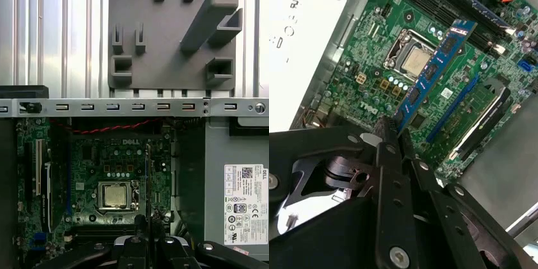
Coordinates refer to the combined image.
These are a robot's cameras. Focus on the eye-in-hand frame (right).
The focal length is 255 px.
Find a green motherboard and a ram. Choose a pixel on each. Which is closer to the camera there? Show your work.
Green motherboard: at (361, 77), depth: about 32.0 cm
Ram: at (439, 61), depth: about 15.1 cm
Comparison: 15.1 < 32.0
Closer: ram
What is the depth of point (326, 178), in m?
0.11
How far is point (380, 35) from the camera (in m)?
0.30
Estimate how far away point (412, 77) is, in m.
0.32
